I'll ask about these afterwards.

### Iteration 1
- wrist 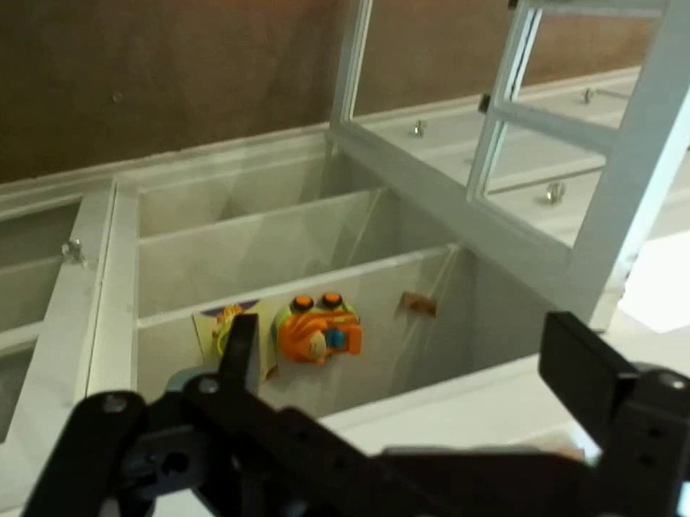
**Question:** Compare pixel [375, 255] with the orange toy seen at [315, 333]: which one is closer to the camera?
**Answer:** orange toy seen at [315, 333]

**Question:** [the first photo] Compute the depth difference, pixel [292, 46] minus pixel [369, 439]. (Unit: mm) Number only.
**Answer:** 850

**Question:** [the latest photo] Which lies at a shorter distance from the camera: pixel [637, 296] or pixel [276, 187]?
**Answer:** pixel [637, 296]


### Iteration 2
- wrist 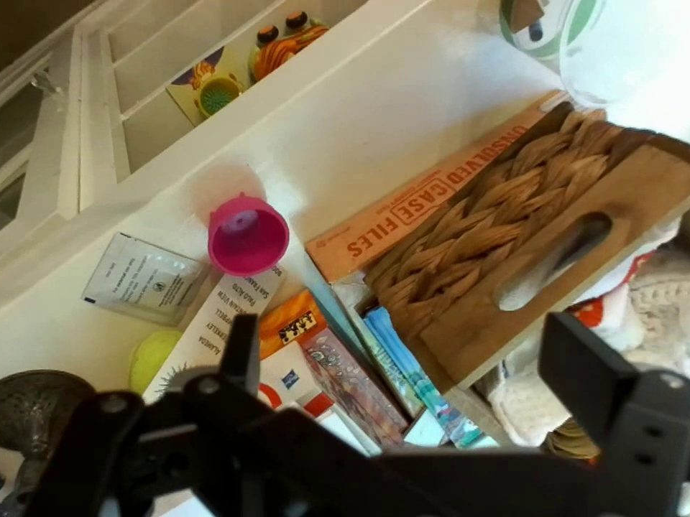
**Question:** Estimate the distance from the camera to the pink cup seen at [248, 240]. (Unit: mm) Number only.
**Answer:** 398

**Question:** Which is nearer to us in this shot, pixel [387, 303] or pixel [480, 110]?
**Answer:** pixel [387, 303]

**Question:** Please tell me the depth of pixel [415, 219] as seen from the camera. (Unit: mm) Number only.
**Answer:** 399

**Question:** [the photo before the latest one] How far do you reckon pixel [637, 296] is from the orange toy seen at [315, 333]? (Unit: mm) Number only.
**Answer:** 412

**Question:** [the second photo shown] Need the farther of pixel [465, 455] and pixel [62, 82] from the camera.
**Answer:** pixel [62, 82]

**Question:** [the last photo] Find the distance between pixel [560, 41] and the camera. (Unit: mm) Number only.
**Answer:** 360

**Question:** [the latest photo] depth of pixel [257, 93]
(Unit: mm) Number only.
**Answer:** 391

